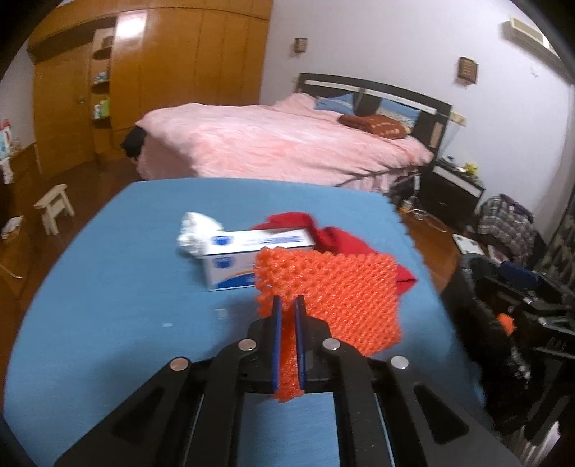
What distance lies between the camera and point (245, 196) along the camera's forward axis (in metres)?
0.39

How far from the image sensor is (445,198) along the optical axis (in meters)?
1.45

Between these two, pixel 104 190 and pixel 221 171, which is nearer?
pixel 221 171

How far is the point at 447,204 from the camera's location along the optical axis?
1461 millimetres

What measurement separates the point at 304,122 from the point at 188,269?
1.22m

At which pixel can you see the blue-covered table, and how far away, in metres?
[119,287], 0.198 metres

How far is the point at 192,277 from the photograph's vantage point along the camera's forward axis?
231mm

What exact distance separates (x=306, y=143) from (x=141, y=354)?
75.4 centimetres

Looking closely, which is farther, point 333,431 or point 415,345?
point 415,345

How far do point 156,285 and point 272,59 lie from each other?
3645mm

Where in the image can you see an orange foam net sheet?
(334, 291)

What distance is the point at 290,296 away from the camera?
5.23 inches

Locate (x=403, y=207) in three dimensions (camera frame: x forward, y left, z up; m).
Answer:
(1.554, -0.917, 0.295)

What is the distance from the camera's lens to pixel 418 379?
5.2cm

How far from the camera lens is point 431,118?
4.817ft

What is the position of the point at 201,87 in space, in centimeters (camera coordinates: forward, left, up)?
(224.7, 116.9, 213.3)

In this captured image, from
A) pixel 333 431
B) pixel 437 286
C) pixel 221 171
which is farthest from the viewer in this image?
pixel 437 286

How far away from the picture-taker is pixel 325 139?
80.1 centimetres

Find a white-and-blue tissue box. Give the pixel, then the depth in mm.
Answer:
(248, 262), 206 mm

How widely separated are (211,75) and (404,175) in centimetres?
276.9
